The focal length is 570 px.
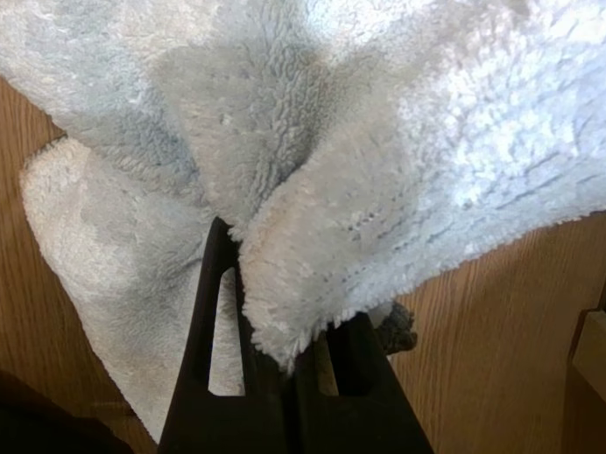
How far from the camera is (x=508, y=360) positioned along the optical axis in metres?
0.428

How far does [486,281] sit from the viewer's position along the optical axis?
402 millimetres

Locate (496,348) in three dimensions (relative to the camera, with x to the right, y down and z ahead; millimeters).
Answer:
(137, 88, 424)

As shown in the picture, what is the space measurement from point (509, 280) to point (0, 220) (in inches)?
15.35

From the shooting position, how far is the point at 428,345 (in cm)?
43.5

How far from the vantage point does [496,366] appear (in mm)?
431

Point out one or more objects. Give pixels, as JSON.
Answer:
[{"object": "fluffy pale blue-white cloth", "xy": [360, 99]}]

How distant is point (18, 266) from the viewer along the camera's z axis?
0.450 metres

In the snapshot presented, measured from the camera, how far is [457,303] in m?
0.410

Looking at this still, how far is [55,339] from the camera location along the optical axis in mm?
479

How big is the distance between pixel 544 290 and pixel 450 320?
0.064m

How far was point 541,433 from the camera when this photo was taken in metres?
0.454

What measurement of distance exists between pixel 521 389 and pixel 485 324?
6.5 cm

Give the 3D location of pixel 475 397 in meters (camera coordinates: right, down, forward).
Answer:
(0.128, 0.129, 0.442)
